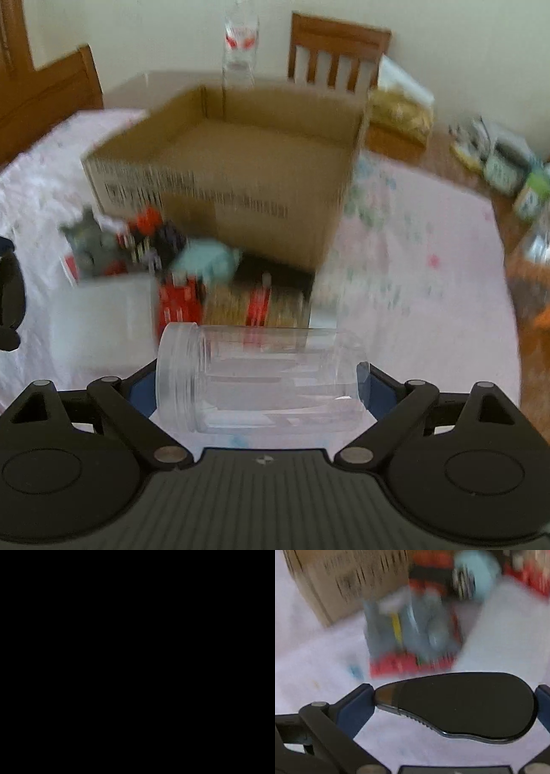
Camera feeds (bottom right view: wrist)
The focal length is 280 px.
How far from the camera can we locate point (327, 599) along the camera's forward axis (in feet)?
0.75

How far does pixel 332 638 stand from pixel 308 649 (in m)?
0.03

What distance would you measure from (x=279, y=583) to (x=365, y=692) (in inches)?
9.15

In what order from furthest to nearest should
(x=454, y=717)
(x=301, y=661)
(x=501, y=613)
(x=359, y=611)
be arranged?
(x=359, y=611), (x=301, y=661), (x=501, y=613), (x=454, y=717)

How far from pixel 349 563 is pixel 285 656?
10.6 centimetres

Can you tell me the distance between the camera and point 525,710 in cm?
12.3

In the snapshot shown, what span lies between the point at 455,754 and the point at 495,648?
3.22 inches

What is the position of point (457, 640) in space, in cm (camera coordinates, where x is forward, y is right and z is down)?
(21.9, 3.5, -1.6)

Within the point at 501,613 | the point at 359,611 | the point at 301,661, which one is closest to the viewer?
the point at 501,613

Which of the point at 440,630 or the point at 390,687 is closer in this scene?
the point at 390,687

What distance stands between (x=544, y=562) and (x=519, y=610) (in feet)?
0.22

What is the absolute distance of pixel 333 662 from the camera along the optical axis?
0.24m

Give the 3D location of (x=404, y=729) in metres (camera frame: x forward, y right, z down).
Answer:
(0.211, -0.007, 0.051)

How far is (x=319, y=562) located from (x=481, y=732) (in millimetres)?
164

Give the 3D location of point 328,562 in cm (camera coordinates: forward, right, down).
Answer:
(20.3, -6.6, -7.3)

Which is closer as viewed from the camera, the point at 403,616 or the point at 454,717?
the point at 454,717

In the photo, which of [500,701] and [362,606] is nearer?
[500,701]

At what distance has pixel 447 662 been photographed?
0.731 feet

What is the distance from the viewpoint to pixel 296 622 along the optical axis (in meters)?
0.27

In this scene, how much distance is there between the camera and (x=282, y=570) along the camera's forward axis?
1.011ft

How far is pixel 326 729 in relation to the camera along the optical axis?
0.279 ft

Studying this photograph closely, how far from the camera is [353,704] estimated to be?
0.13 m

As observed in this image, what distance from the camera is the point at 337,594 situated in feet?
0.76
